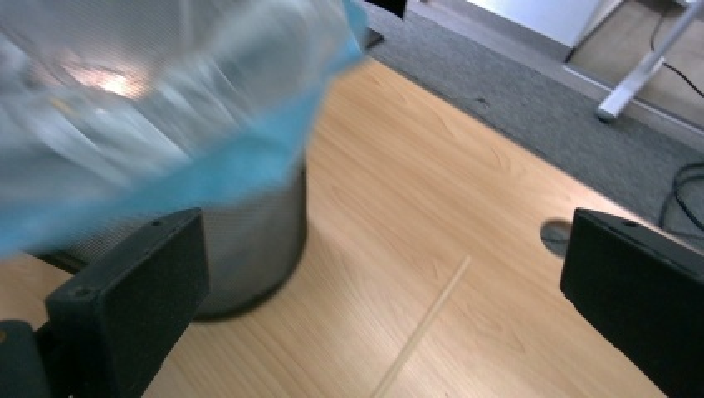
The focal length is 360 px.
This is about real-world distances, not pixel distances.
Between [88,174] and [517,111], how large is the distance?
1583mm

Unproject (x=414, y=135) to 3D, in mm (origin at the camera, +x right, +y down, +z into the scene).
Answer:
(83, -83, 475)

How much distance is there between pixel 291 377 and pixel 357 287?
0.329 ft

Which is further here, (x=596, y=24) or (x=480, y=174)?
(x=596, y=24)

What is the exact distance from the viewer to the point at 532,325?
0.340m

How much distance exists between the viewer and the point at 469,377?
1.034ft

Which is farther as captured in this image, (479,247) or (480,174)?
(480,174)

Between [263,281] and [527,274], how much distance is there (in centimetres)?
26.3

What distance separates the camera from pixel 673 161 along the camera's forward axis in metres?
1.330

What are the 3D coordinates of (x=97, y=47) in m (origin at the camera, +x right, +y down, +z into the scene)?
(-0.199, -0.119, 0.281)

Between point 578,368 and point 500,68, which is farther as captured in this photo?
point 500,68

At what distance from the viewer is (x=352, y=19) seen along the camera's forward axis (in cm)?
18.7

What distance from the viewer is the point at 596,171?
1298mm

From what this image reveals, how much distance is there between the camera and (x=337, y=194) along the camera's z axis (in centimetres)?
41.9

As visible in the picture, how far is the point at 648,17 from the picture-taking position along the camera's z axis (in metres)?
1.835

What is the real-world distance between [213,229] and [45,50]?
18.6 centimetres

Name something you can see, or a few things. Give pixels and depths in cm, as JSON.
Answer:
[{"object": "blurred bag", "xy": [156, 106], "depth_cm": 11.6}, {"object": "bin", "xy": [249, 241], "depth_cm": 26.5}]

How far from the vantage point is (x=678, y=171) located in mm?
1304
